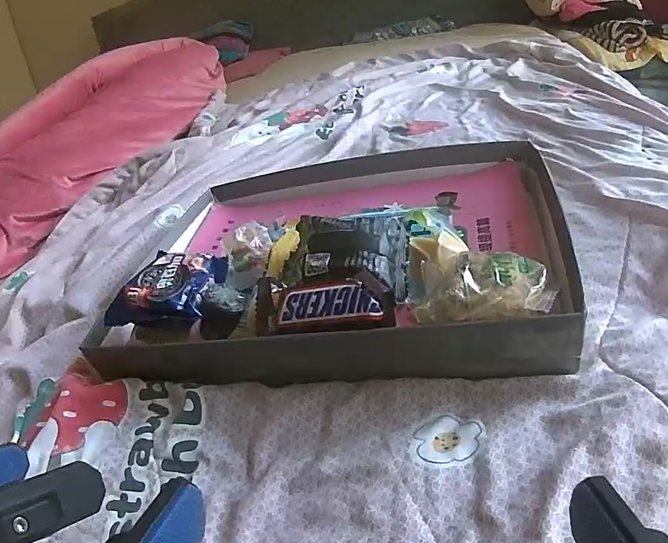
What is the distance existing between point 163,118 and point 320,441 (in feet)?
2.92

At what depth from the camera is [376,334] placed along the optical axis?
212 millimetres

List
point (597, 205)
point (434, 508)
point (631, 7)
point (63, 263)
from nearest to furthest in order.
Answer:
point (434, 508), point (597, 205), point (63, 263), point (631, 7)

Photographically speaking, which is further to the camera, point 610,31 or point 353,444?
point 610,31

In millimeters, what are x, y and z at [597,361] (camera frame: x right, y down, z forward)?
(130, 41, 203)

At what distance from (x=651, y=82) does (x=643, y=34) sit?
0.17m

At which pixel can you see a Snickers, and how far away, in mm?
(332, 305), 222 mm

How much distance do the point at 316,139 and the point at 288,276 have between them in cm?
37.8

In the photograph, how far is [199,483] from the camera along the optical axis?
0.688 ft

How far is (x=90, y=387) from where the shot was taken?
10.67 inches

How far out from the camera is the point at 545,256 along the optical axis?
0.882ft

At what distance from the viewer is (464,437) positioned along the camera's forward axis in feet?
0.63

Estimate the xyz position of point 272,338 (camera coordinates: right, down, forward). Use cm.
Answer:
(-3.1, 3.2, 22.8)

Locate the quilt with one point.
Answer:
[474,503]

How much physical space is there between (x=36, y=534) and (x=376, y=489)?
0.14 m

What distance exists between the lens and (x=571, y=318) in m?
0.18

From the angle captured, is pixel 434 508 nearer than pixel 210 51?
Yes

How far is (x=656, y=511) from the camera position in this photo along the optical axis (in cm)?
12.7

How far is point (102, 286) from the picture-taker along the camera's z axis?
397mm
